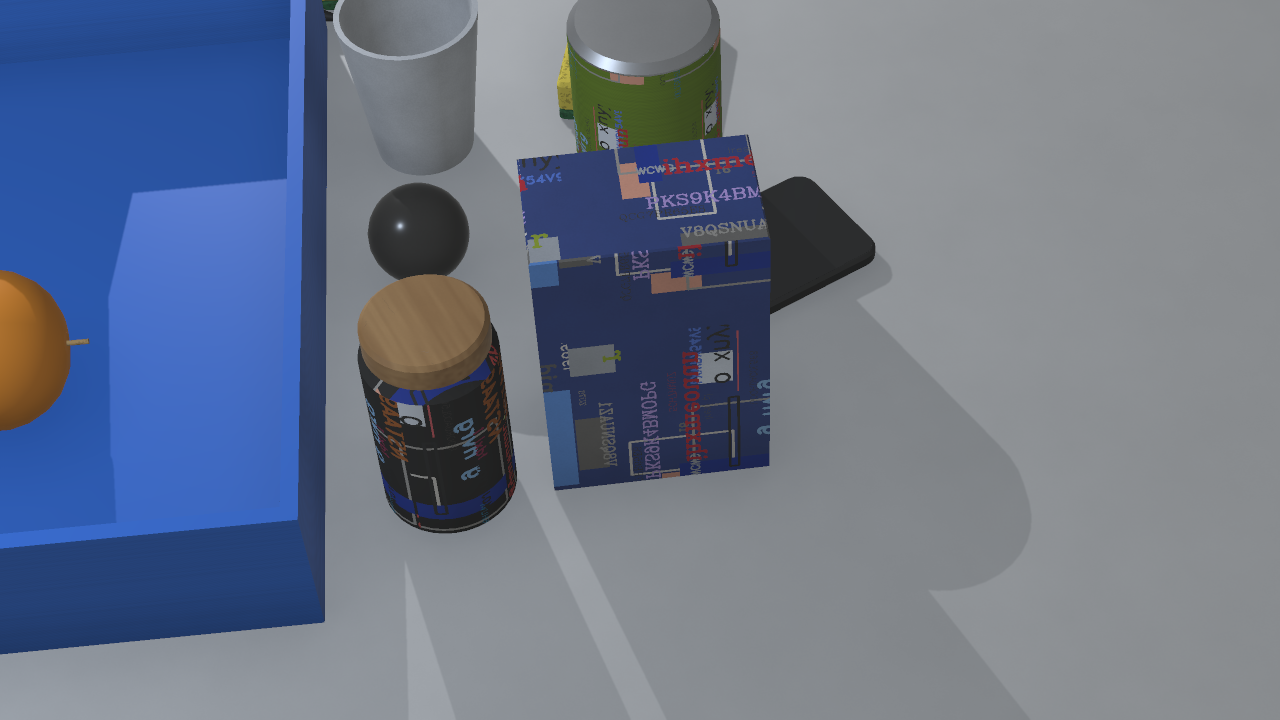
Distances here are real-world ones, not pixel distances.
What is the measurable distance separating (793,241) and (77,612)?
0.389 m

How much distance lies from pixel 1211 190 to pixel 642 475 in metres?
0.339

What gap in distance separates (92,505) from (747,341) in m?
0.314

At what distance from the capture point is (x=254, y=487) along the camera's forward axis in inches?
40.19

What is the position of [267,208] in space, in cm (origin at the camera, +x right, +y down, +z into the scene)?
(-19.2, -7.8, 114.1)

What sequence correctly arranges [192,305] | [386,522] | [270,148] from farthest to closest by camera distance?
[270,148], [192,305], [386,522]

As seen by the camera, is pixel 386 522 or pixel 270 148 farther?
pixel 270 148

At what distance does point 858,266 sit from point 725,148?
175 millimetres

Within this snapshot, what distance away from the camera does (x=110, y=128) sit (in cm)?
118.6

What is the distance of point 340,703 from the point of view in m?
0.945

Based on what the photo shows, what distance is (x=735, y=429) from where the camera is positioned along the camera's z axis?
0.996 metres

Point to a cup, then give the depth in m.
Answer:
(417, 88), 1.100 m

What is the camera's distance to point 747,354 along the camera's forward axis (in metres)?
0.959

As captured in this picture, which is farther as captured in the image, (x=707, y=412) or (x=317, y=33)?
(x=317, y=33)

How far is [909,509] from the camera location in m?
1.000

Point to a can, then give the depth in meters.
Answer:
(644, 72), 1.042 meters

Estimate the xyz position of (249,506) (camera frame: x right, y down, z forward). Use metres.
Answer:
(-0.179, 0.067, 1.014)

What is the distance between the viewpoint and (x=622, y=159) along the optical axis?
940 mm

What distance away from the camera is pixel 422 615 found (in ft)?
3.194
